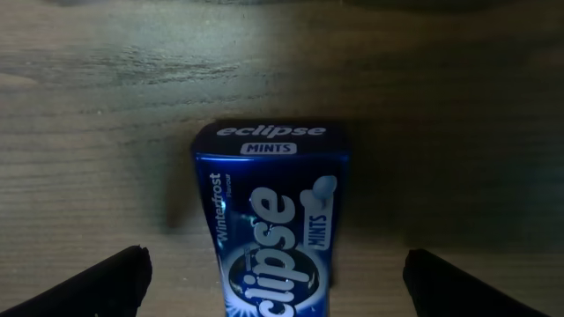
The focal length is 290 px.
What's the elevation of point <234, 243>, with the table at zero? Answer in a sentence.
Measured up from the table, point <234, 243> is at 2.3 centimetres.
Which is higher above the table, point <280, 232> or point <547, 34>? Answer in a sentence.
Of point <280, 232> and point <547, 34>, point <280, 232> is higher.
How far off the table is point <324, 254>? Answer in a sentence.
Point <324, 254> is 2.3 centimetres above the table.
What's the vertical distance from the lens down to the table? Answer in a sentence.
The camera is 8.2 centimetres above the table.
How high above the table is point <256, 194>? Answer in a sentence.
Relative to the table, the height of point <256, 194> is 2.2 centimetres.
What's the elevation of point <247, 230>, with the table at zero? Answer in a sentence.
Measured up from the table, point <247, 230> is at 2.3 centimetres.
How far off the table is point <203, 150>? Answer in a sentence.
Relative to the table, the height of point <203, 150> is 1.8 centimetres.
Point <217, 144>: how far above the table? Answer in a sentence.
Relative to the table, the height of point <217, 144> is 1.5 centimetres.
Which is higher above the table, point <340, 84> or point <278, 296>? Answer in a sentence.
Of point <340, 84> and point <278, 296>, point <278, 296> is higher.
